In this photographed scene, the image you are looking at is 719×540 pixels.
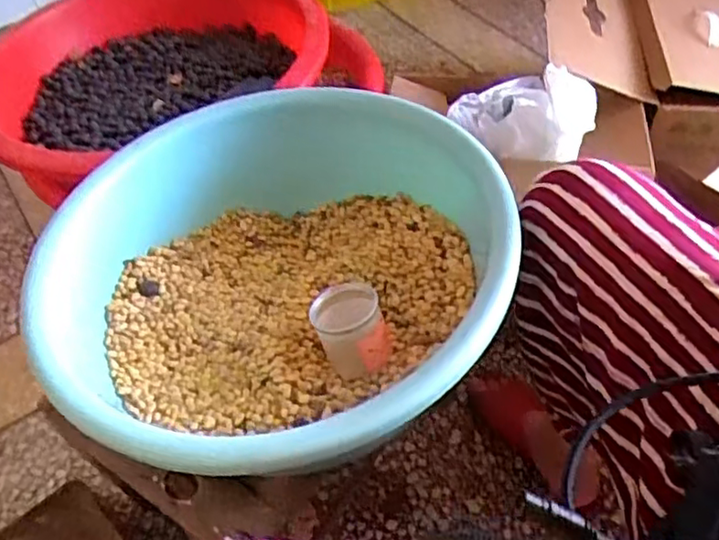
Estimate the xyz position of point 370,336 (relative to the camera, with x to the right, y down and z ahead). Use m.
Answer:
(0.008, 0.052, 0.509)

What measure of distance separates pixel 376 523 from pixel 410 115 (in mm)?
512

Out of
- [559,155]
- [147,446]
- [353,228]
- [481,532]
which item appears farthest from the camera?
[559,155]

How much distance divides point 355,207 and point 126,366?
281 mm

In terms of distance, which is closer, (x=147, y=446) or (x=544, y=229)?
(x=147, y=446)

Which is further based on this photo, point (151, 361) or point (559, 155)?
point (559, 155)

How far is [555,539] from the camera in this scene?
31.17 inches

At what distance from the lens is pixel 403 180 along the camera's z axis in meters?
0.65

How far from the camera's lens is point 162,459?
1.316 feet

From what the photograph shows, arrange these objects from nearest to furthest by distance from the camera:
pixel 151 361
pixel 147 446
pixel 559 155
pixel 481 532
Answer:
1. pixel 147 446
2. pixel 151 361
3. pixel 481 532
4. pixel 559 155

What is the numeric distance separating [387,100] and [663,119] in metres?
0.56

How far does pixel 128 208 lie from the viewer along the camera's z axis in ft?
2.56

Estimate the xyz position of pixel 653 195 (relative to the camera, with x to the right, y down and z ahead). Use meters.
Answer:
(0.218, -0.055, 0.477)

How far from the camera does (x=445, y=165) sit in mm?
603

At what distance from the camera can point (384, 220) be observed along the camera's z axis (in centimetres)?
64.3

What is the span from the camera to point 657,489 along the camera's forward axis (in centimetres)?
48.7

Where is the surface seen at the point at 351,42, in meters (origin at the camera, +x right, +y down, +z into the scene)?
(-0.013, -0.390, 1.104)

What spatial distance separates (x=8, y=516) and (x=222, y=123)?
2.008 feet

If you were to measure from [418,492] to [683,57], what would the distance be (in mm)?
778

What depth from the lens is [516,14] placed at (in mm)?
1666

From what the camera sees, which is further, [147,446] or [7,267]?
[7,267]

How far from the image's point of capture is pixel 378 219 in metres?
0.65

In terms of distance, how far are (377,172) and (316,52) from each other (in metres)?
0.54
